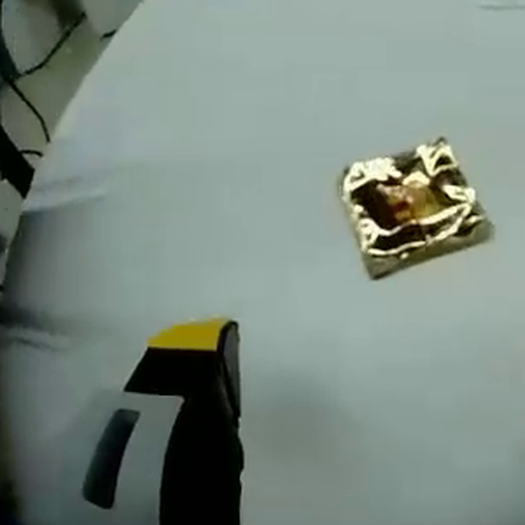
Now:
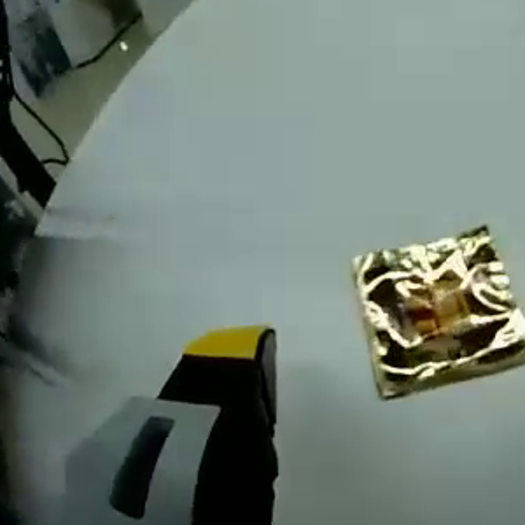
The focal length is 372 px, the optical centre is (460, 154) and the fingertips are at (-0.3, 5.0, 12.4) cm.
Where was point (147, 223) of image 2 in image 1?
[133, 180]
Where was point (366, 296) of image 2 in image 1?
[350, 198]
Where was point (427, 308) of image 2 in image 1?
[403, 202]
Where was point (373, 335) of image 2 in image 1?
[359, 227]
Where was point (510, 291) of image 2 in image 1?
[466, 186]
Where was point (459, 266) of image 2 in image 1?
[425, 169]
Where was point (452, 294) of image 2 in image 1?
[421, 189]
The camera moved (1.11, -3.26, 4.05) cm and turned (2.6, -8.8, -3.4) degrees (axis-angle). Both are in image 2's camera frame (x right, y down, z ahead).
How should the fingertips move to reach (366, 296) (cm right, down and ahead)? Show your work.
Same point in image 1: (350, 198)
Lens distortion: too large to triangulate
Estimated depth ≈ 14.9 cm
Right of the camera ≈ -4.1 cm
Down from the camera ≈ 6.1 cm
From the fingertips = (right, down, depth) − fingertips = (-4.1, 6.1, 14.9) − (-0.3, 5.0, 12.4) = (-3.8, 1.1, 2.5) cm
Between the fingers? no
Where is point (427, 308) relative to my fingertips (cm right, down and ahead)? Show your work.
Same point in image 1: (403, 202)
Lens distortion: too large to triangulate
Estimated depth ≈ 14.6 cm
Right of the camera ≈ -1.4 cm
Down from the camera ≈ 6.5 cm
From the fingertips = (right, down, depth) − fingertips = (-1.4, 6.5, 14.6) − (-0.3, 5.0, 12.4) = (-1.1, 1.5, 2.2) cm
Between the fingers? no
